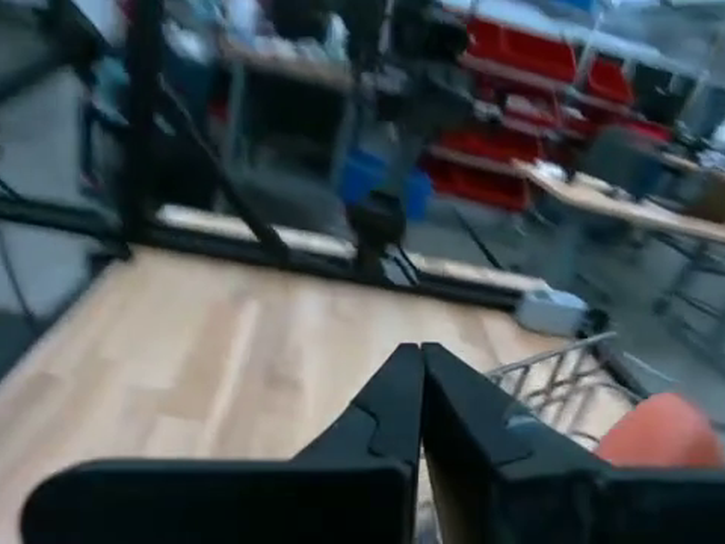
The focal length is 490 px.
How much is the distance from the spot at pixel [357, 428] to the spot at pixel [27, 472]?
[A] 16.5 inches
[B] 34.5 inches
[A] 16.5 inches
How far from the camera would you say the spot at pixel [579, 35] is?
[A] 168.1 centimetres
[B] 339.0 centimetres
[B] 339.0 centimetres
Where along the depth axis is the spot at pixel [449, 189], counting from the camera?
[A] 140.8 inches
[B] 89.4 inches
[A] 140.8 inches
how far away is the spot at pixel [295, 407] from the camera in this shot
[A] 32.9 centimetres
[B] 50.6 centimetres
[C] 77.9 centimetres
[B] 50.6 centimetres
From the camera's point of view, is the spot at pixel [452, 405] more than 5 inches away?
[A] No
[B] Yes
[A] No
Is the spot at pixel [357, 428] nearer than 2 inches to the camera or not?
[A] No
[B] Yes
[A] No
